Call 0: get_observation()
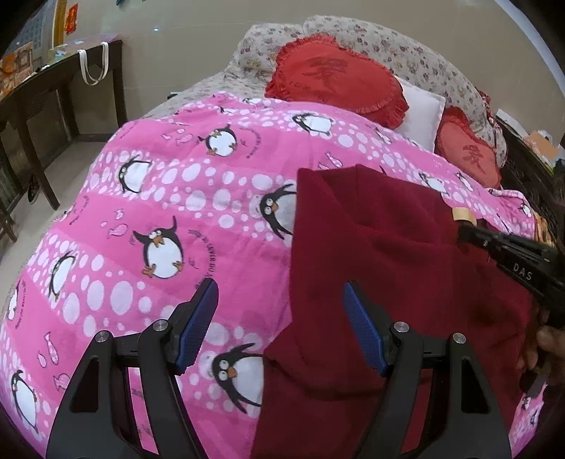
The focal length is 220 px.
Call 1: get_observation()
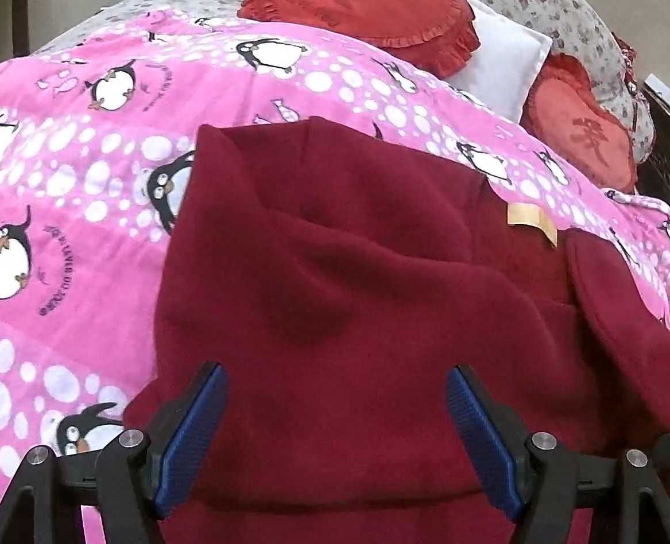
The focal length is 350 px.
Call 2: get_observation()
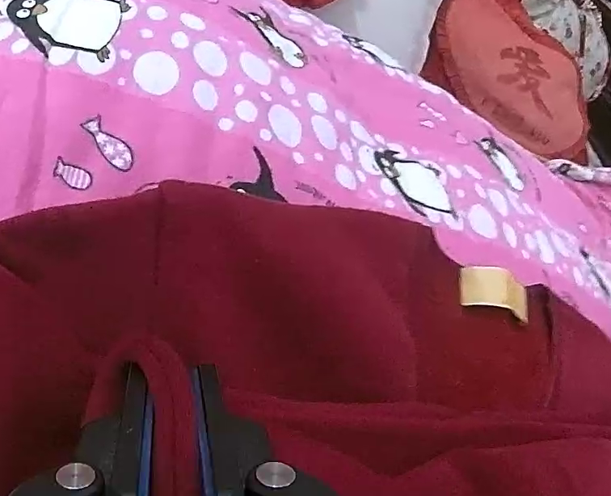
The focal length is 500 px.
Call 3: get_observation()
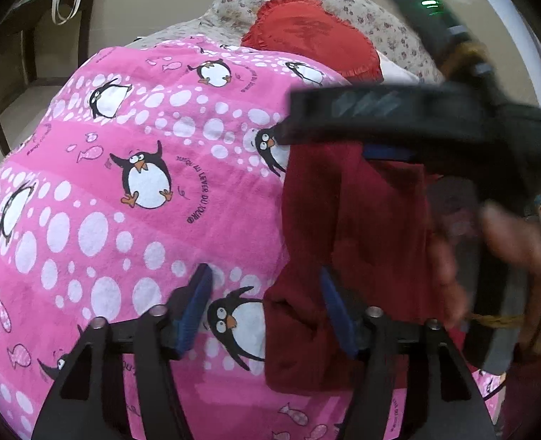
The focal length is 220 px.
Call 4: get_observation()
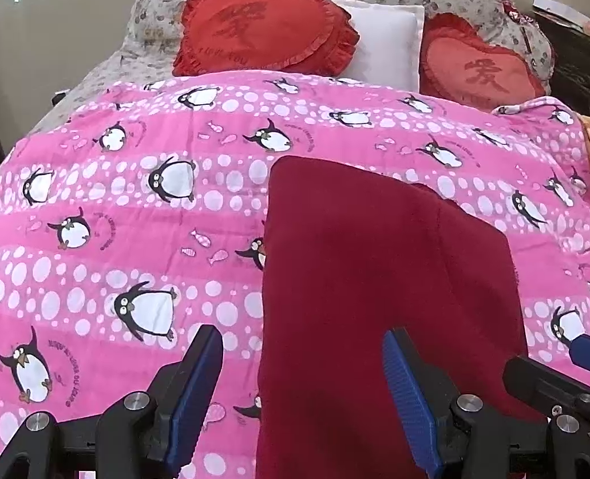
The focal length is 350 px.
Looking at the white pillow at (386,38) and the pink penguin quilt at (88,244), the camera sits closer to the pink penguin quilt.
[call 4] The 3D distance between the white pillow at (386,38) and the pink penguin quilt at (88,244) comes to 78.8 cm.
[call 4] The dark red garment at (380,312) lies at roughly 19.4 cm from the camera.
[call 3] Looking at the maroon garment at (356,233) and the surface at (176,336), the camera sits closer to the surface at (176,336).
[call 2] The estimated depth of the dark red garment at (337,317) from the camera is 16.3 cm.
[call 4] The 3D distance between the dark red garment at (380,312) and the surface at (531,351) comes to 16.9 cm.
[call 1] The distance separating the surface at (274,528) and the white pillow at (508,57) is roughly 78.8 cm.
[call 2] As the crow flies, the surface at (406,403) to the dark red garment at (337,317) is 4.1 cm.
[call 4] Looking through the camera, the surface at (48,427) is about 5.8 cm away.
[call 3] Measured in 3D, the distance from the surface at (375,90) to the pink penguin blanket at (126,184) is 13.9 cm.
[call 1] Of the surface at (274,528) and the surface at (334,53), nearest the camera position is the surface at (274,528).
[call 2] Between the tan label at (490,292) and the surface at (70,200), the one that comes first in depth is the surface at (70,200).
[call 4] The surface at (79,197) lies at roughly 31.6 cm from the camera.
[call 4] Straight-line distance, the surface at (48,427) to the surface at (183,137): 33.9 cm.
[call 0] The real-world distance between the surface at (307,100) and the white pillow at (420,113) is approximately 38.4 cm.
